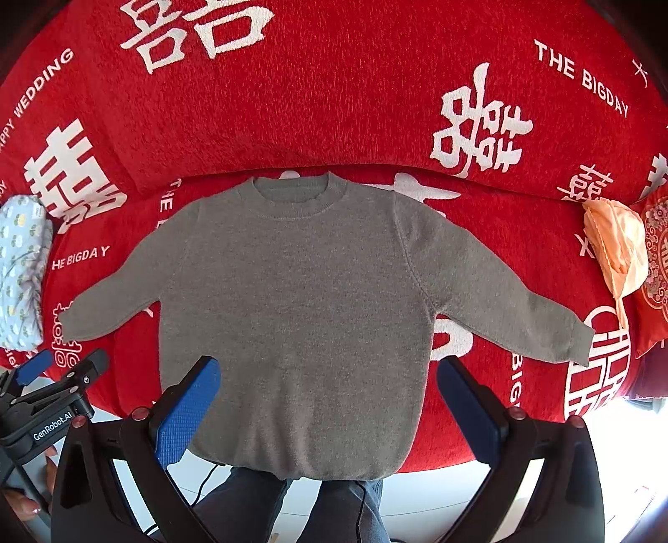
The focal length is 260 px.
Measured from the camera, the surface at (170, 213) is 43.6 cm away.
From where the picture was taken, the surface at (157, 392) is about 35.1 cm away.
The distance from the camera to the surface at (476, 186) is 40.1 cm.
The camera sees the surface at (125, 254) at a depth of 44.0 cm.
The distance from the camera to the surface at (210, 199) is 41.4 cm.
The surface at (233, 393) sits 33.1 cm from the camera.
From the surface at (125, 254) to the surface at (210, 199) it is 25.3 cm.
